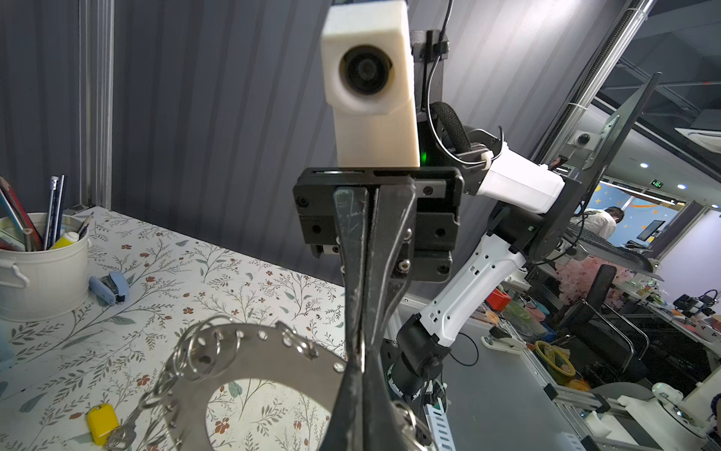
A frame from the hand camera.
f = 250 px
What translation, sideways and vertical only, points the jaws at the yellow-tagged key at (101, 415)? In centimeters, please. left 31.1 cm, then down 24.1 cm
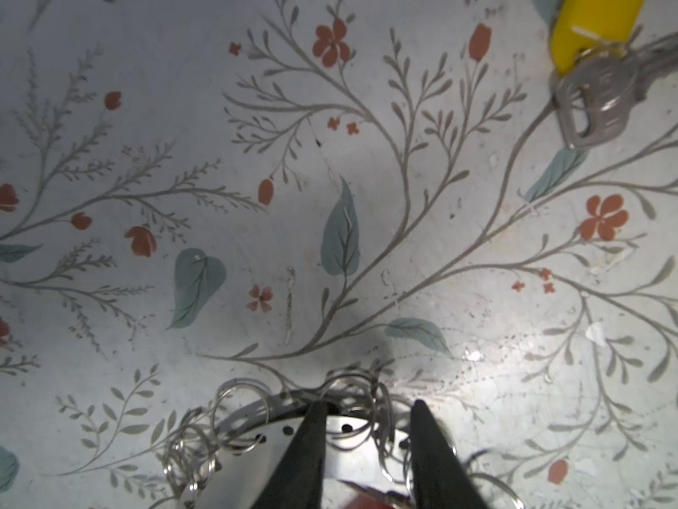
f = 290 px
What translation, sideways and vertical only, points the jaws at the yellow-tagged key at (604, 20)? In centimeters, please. right 7.2 cm, then up 10.8 cm
